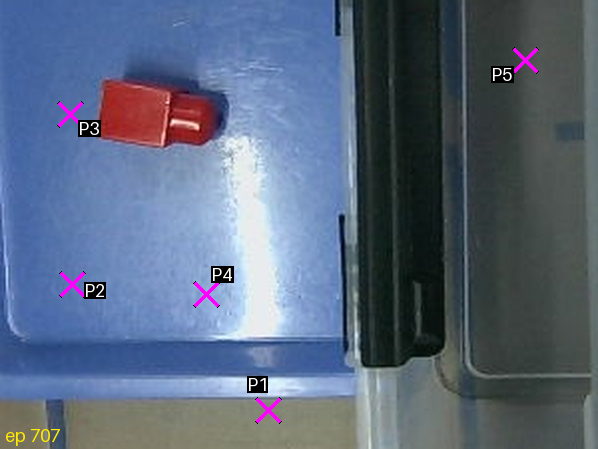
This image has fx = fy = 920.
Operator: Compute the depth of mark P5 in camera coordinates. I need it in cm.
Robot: approximately 48 centimetres
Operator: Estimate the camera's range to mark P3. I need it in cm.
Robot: approximately 53 centimetres
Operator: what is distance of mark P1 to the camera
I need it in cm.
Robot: approximately 55 centimetres
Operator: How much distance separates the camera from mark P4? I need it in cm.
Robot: approximately 54 centimetres
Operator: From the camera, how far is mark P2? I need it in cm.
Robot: approximately 55 centimetres
